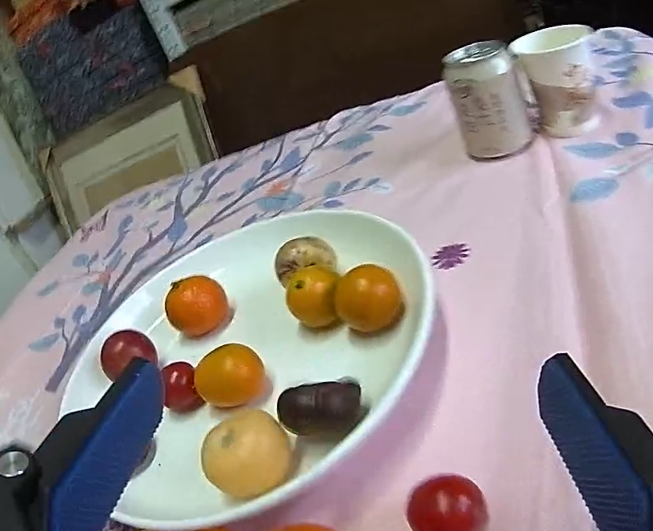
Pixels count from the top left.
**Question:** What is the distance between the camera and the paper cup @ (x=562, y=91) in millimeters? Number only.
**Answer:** 350

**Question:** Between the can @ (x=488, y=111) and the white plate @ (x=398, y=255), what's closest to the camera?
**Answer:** white plate

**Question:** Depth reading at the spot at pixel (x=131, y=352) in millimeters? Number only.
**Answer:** 312

